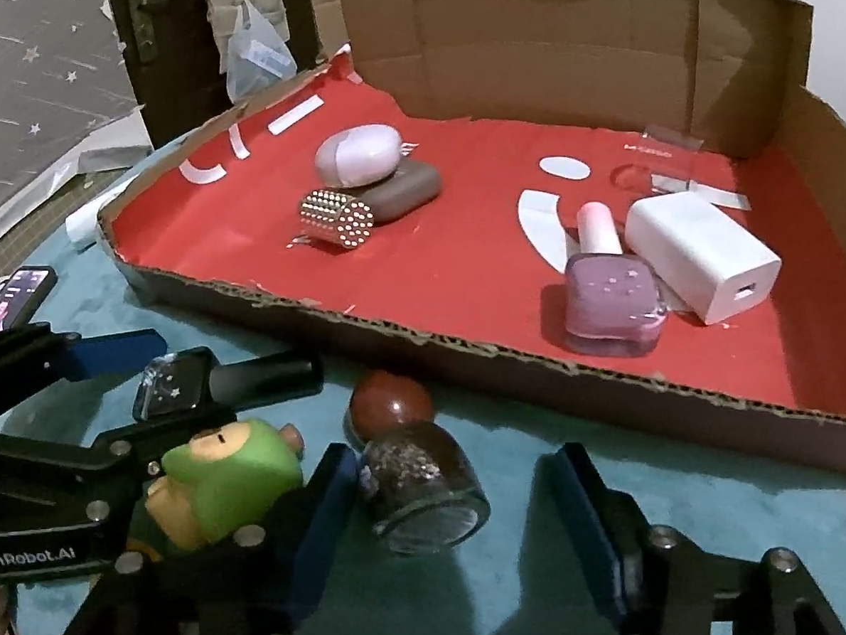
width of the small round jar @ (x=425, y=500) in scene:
1.1 inches.
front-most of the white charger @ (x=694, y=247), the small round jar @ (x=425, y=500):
The small round jar.
